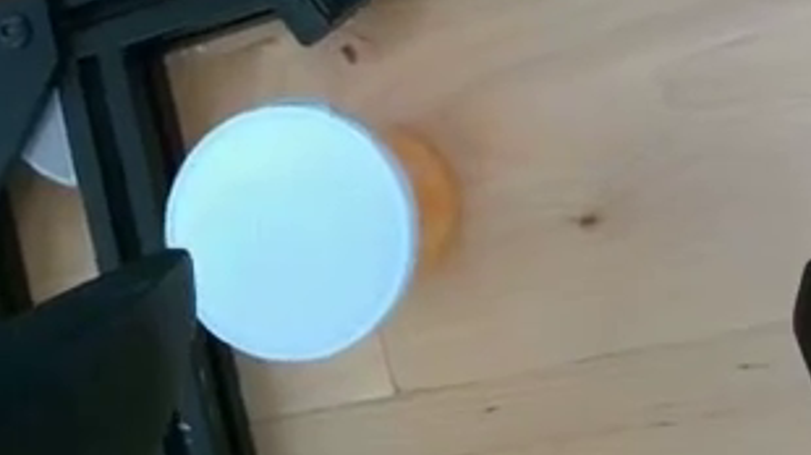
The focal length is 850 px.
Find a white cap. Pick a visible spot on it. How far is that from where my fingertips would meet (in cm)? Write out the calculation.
Where the fingertips would meet: at (499, 299), depth ~ 11.0 cm
White cap: at (294, 210), depth ~ 14.9 cm
Ahead = object depth - fingertip depth = 14.9 - 11.0 = 3.9 cm
Right of the fingertips ~ -3.2 cm
Down from the fingertips ~ -0.9 cm
Straight-line distance = sqrt(ahead**2 + right**2 + down**2) = sqrt(3.9**2 + (-3.2)**2 + (-0.9)**2) = 5.1 cm
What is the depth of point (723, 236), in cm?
19.6
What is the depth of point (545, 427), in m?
0.206
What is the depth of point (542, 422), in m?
0.206
